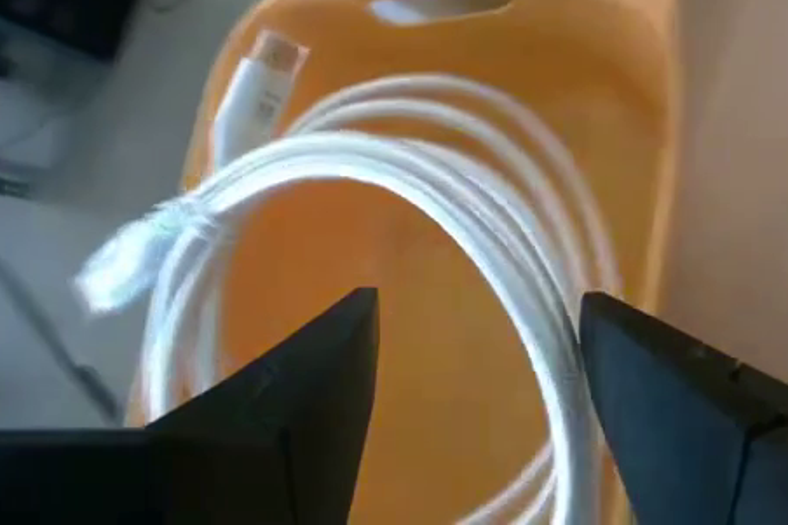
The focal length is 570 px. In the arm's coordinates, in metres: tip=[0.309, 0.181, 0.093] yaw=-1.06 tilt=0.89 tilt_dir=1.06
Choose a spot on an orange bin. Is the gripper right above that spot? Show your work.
Orange bin: pixel (633, 107)
Going straight down, the gripper lands at: (501, 322)
Error right in the image ≈ 0.022 m
Error up in the image ≈ 0.075 m
Image right, in the arm's axes = (cos(yaw), sin(yaw)) = (cos(-1.06), sin(-1.06)) = (0.489, -0.872)
Image up, in the arm's axes = (-sin(yaw), cos(yaw)) = (0.872, 0.489)
Move = error right × image right + error up × image up = 0.022 × (0.489, -0.872) + 0.075 × (0.872, 0.489) = (0.076, 0.017) m
New position = tip + move = (0.309, 0.181) + (0.076, 0.017) = (0.385, 0.198) m
Distance to move = √(0.076² + 0.017²) = 0.078 m
Lined up (within 0.02 m)? 0.078 ≥ 0.02, so no
